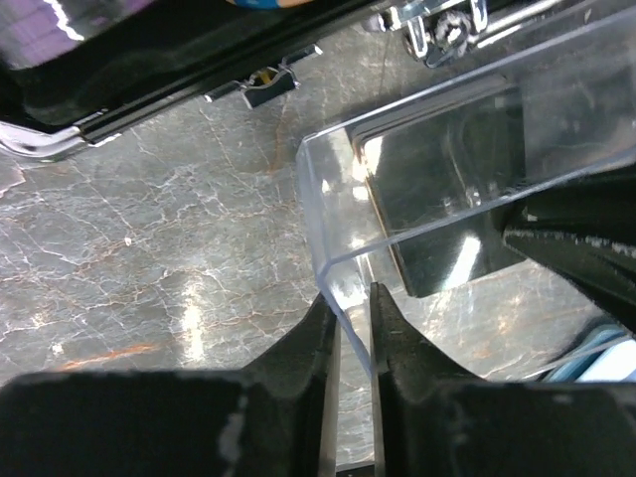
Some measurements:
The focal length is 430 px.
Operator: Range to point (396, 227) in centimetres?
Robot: Its depth is about 17 cm.
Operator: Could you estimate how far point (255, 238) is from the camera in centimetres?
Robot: Around 17 cm.
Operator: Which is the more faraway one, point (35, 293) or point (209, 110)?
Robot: Point (35, 293), by depth.
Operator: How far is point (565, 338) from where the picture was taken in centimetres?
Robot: It's roughly 26 cm from the lens.
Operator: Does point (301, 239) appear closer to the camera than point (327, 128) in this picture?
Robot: no
